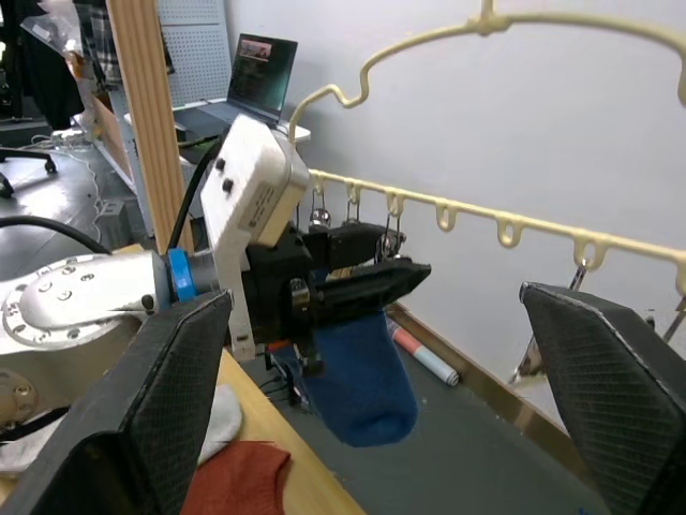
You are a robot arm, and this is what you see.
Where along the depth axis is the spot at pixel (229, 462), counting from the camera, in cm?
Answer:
Roughly 35.0 centimetres from the viewpoint.
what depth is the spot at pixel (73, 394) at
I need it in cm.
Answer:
The depth is 18.5 centimetres.
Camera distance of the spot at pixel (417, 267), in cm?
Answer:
I'd estimate 23.1 centimetres.
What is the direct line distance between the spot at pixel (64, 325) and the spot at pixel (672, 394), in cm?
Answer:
Looks like 20.2 centimetres.
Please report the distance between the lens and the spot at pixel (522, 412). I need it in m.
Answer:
About 1.083 metres.
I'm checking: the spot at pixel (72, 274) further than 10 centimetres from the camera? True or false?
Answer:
True.
